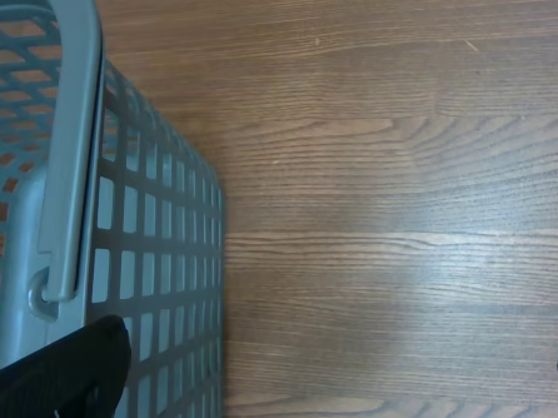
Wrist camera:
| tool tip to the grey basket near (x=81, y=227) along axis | 2.7 inches |
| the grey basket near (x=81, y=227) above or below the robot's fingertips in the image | Above |
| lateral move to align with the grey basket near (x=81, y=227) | Left by 4.0 inches |
